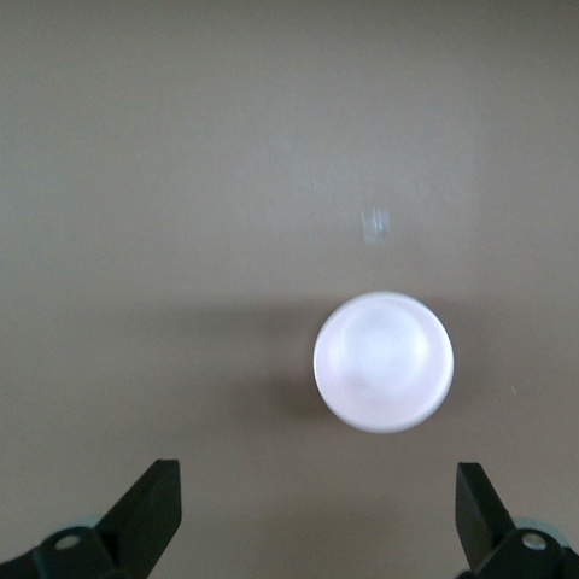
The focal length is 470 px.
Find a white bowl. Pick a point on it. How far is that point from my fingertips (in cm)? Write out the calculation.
Where the fingertips would meet: at (320, 471), depth ~ 16.4 cm
White bowl: at (382, 350), depth ~ 44.7 cm
Forward = object depth - fingertip depth = 44.7 - 16.4 = 28.3 cm
Right of the fingertips ~ 4.2 cm
Down from the fingertips ~ -0.9 cm
Straight-line distance = sqrt(forward**2 + right**2 + down**2) = sqrt(28.3**2 + 4.2**2 + (-0.9)**2) = 28.6 cm
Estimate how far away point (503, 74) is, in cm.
42.1
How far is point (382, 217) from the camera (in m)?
0.43
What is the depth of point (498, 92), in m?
0.42
